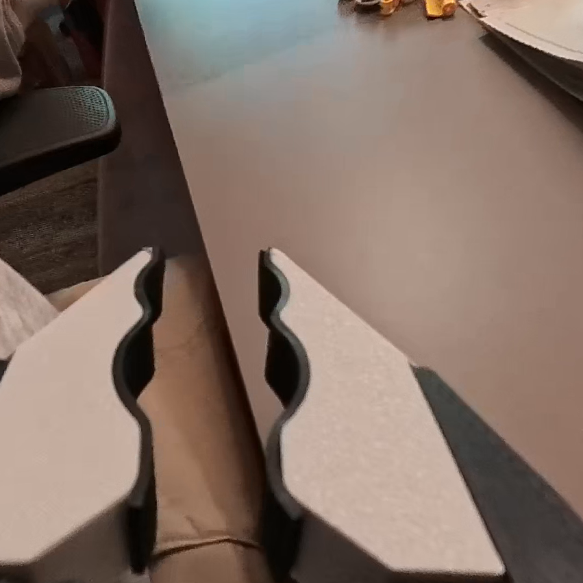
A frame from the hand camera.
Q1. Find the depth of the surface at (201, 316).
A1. 229 mm

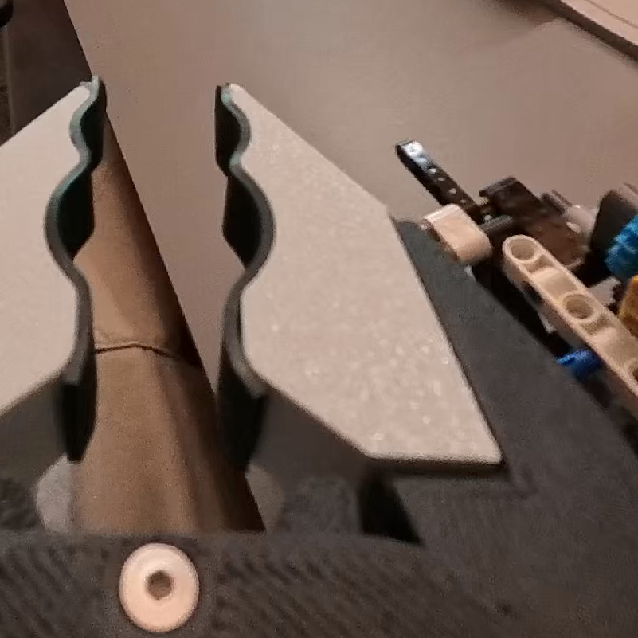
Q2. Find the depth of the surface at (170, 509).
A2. 185 mm

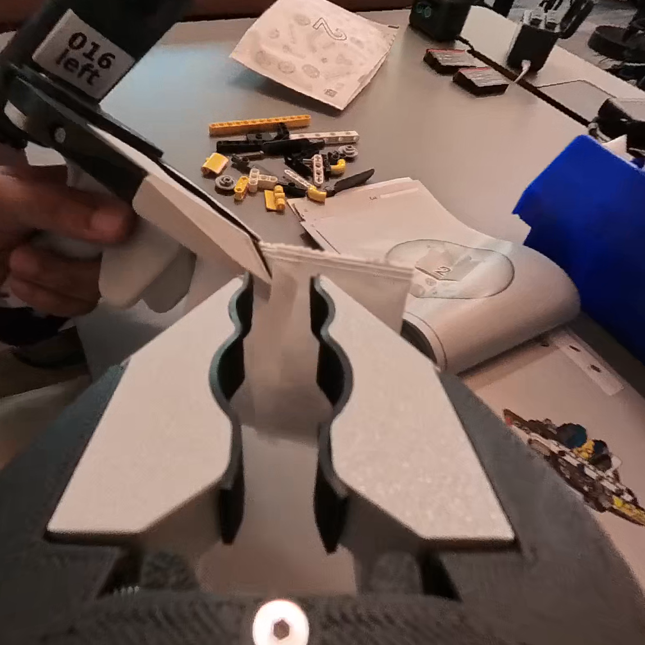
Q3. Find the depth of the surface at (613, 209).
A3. 302 mm

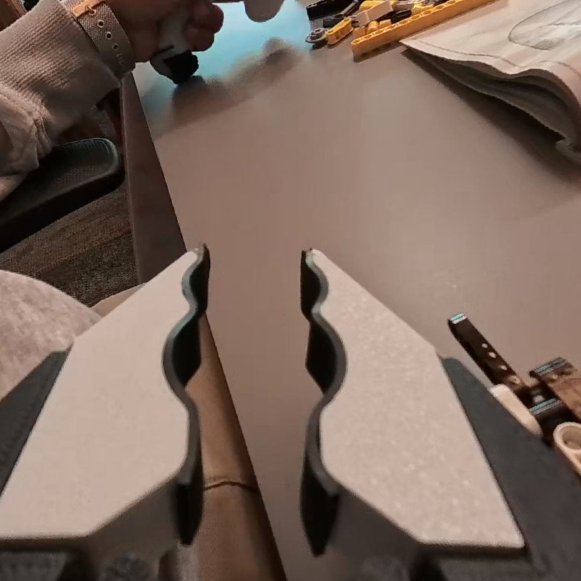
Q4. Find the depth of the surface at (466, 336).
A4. 141 mm

